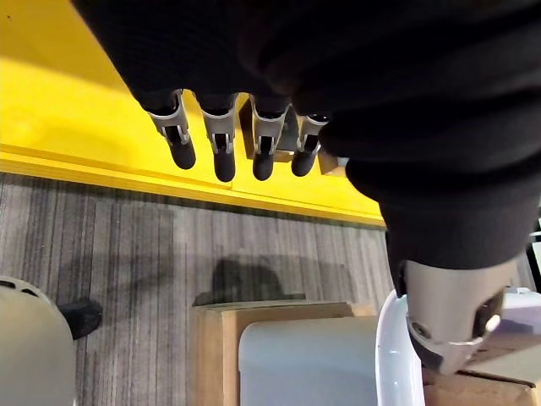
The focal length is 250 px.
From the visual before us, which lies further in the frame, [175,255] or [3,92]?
[175,255]

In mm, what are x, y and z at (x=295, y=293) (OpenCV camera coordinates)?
(55, 229, 719)

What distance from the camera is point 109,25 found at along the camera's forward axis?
2.36 inches

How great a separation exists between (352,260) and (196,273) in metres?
0.526

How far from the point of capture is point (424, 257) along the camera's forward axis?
7.3 cm

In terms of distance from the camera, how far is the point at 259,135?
15.1 centimetres

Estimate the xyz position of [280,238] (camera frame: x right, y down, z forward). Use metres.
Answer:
(0.012, 0.076, 0.739)

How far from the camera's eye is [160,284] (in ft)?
1.802

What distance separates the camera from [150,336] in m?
0.517

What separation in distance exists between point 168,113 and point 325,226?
764 mm

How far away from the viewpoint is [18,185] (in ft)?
1.538

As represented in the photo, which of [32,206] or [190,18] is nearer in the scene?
[190,18]

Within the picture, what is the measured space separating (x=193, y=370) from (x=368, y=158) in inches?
24.27

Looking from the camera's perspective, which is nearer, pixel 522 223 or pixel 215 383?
pixel 522 223

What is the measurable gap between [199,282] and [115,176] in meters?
0.311

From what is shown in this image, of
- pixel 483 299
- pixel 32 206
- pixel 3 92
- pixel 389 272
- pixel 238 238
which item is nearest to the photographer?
pixel 483 299

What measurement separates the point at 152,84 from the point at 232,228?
0.599 meters

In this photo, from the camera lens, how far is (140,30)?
0.199ft

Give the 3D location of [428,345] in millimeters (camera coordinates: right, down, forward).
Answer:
(60, 52, 100)

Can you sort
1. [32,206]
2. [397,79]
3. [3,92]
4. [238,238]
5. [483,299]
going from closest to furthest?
1. [397,79]
2. [483,299]
3. [3,92]
4. [32,206]
5. [238,238]

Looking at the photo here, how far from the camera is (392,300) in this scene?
22.4 centimetres

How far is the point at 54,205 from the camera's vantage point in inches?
19.29

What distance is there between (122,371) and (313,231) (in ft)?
1.887
